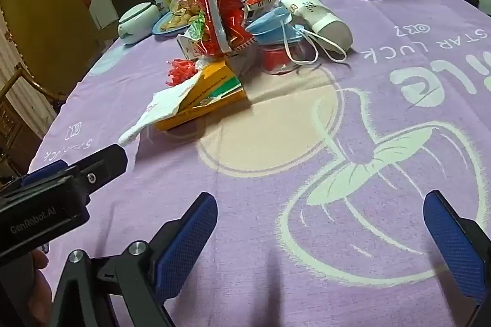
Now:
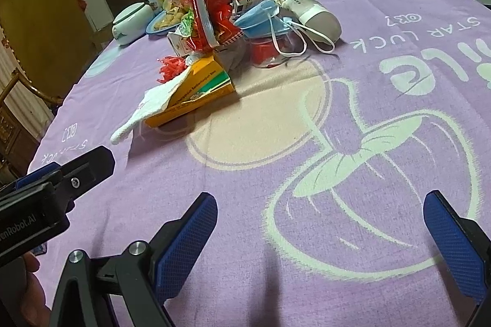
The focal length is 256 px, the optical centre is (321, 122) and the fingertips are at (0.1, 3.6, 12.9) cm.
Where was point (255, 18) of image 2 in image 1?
[268, 25]
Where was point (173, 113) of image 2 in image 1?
[184, 117]
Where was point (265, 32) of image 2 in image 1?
[277, 39]
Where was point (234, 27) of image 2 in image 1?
[246, 33]
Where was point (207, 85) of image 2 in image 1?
[218, 90]
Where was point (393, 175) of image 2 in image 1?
[405, 185]
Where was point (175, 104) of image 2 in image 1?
[186, 108]
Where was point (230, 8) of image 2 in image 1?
[242, 14]
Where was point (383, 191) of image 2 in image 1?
[395, 201]
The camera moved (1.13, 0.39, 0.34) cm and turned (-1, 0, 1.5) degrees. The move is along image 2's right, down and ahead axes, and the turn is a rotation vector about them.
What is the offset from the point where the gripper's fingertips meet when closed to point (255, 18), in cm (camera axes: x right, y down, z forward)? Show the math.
Same point in image 1: (268, 25)
Lens distortion: too large to triangulate
Depth by eye ≈ 26.4 cm
Right of the camera ≈ -7.4 cm
Down from the camera ≈ -11.7 cm
From the fingertips = (right, down, depth) - fingertips = (-7.4, -11.7, 26.4) - (0.1, 3.6, 12.9) = (-7.5, -15.3, 13.5) cm
Would the fingertips close on that exact spot? no
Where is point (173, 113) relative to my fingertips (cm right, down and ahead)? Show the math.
Same point in image 1: (184, 117)
Lens distortion: too large to triangulate
Depth by eye ≈ 24.3 cm
Right of the camera ≈ -16.0 cm
Down from the camera ≈ -1.0 cm
From the fingertips = (right, down, depth) - fingertips = (-16.0, -1.0, 24.3) - (0.1, 3.6, 12.9) = (-16.1, -4.6, 11.4) cm
Would the fingertips close on that exact spot? no
